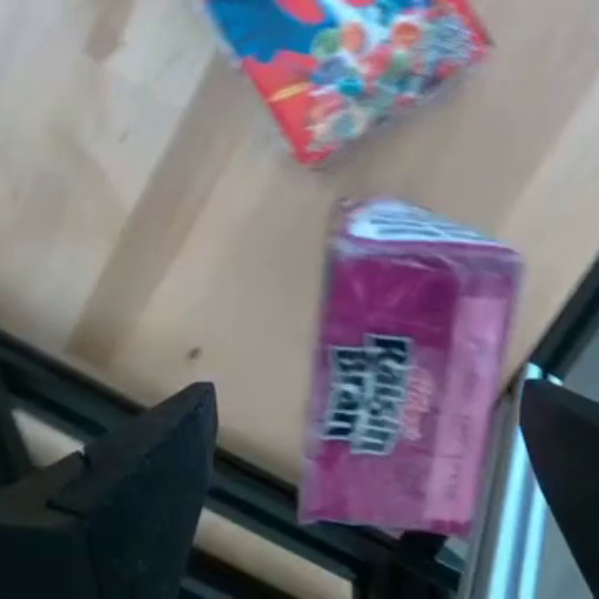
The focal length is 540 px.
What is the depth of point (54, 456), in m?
0.27
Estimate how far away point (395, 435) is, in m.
0.12
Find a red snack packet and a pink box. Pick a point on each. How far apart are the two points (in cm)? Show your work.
Red snack packet: at (346, 60), depth ≈ 17.8 cm
Pink box: at (408, 383), depth ≈ 11.9 cm
Offset across the image ≈ 9.9 cm
Depth offset = 17.8 - 11.9 = 5.9 cm
Distance = √(offset across the image² + depth offset²) = √(9.9² + 5.9²) = 11.5 cm
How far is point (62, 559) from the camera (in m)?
0.06
